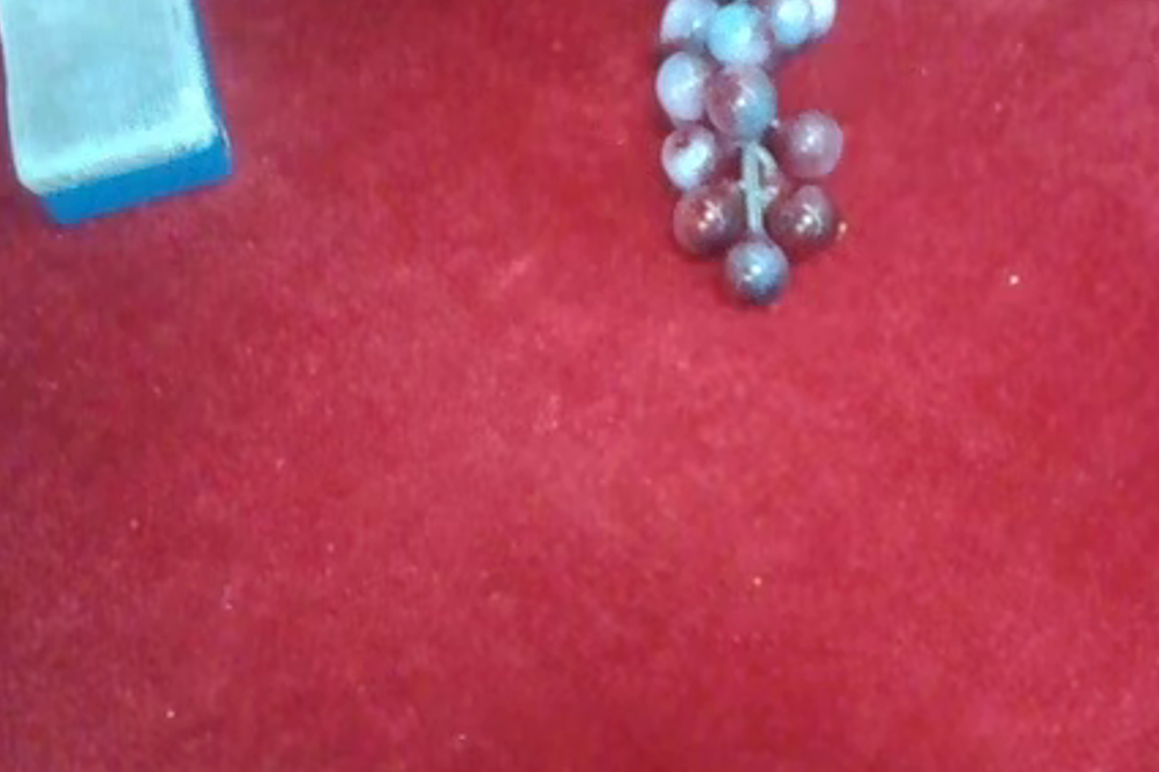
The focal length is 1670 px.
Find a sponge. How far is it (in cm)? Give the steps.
Location: (110, 99)
Edges: (5, 70), (196, 25)
Size in pixels = √((196 − 5)² + (70 − 25)²) = 196 px
Physical size ≈ 5.4 cm
Distance = focal length × physical size ÷ size in pixels = 1670 × 5.4 ÷ 196 = 46.0 cm
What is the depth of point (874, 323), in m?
0.431
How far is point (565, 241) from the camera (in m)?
0.453
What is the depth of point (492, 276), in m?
0.449
